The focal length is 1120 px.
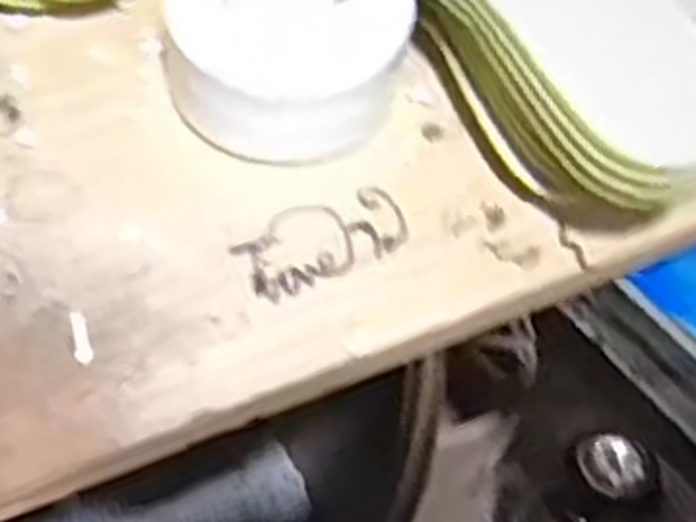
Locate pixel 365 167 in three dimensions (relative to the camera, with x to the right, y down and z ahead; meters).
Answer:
(0.006, -0.040, 0.496)

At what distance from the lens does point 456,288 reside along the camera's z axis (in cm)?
47.4

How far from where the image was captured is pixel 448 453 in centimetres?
105.1

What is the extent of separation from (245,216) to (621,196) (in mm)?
147

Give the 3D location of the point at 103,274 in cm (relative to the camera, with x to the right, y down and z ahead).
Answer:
(-10.0, 0.5, 45.5)

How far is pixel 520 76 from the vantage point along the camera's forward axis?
1.517 ft

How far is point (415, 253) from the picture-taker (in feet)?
1.579

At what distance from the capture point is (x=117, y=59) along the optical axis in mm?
519

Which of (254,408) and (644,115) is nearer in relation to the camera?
(254,408)

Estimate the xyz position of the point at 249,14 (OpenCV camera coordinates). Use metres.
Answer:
(-0.042, -0.103, 0.477)

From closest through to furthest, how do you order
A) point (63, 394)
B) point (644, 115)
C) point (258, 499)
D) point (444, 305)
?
point (63, 394) < point (444, 305) < point (644, 115) < point (258, 499)

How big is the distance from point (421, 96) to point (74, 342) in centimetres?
19.6

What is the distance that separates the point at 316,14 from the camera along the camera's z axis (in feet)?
1.573

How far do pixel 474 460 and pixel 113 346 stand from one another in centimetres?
66.1

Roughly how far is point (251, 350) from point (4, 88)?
17.3 centimetres

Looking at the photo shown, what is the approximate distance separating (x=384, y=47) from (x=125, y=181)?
0.123 meters

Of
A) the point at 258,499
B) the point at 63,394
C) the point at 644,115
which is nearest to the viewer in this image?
the point at 63,394

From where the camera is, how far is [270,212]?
0.480 meters

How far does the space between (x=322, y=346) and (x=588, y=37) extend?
0.192 meters

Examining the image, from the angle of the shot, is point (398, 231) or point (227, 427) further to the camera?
point (398, 231)

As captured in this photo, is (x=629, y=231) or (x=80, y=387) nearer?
(x=80, y=387)

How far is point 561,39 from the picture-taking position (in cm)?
54.5

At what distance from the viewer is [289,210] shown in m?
0.482
